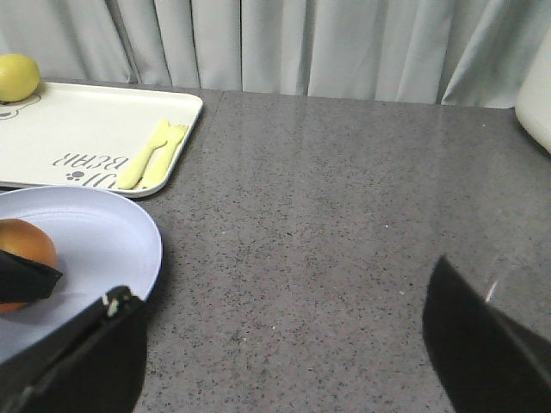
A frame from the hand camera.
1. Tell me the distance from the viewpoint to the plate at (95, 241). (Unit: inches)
about 16.1 inches
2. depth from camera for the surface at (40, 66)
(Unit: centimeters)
about 72.6 centimeters
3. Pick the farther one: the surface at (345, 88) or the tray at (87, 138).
the surface at (345, 88)
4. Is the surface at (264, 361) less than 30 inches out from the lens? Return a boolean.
true
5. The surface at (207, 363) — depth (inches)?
about 12.5 inches
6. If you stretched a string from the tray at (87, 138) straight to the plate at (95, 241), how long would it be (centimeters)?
about 21.4 centimeters
